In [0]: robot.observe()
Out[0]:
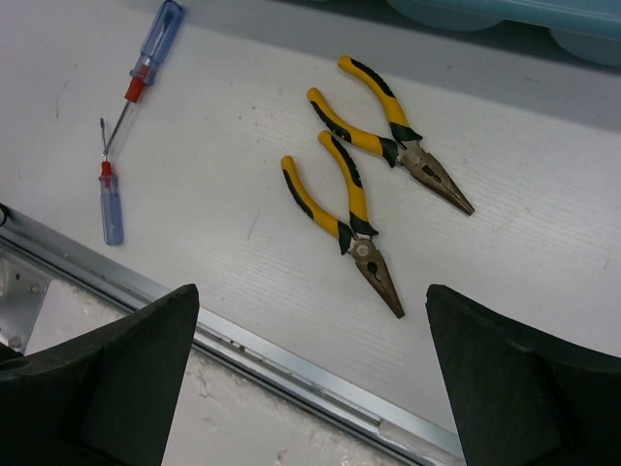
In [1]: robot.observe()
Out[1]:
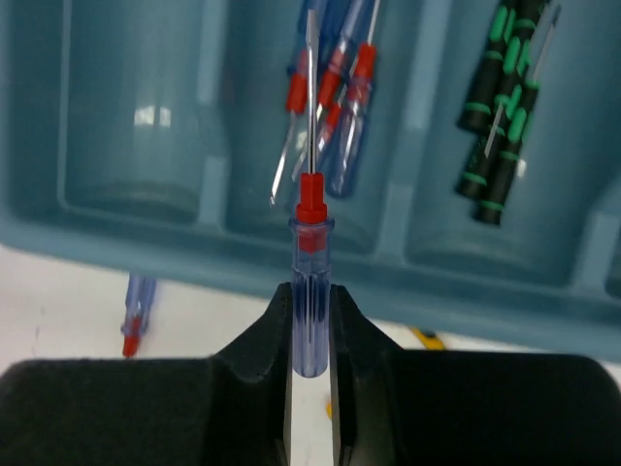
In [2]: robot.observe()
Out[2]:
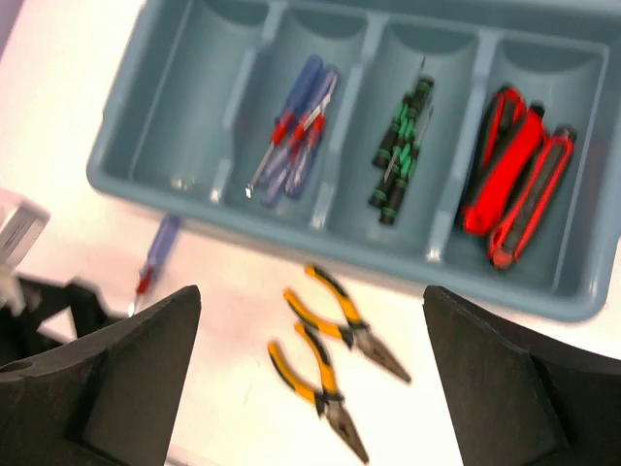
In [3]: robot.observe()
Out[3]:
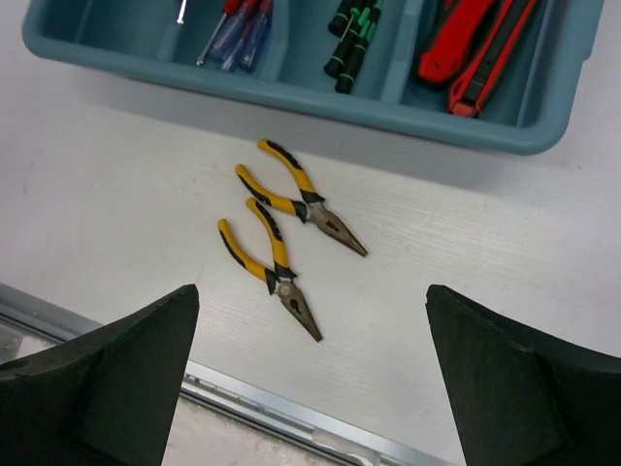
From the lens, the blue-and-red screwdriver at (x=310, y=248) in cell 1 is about 13 cm away.
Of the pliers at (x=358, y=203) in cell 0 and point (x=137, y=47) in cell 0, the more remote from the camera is point (x=137, y=47) in cell 0.
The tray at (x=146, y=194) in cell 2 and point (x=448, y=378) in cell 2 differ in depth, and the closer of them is point (x=448, y=378) in cell 2.
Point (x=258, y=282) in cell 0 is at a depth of 33 cm.
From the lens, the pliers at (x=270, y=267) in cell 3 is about 40 cm away.
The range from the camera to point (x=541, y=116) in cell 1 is 25 cm.
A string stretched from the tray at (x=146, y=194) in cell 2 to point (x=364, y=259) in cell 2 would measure 23 cm.
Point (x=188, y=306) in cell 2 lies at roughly 14 cm from the camera.
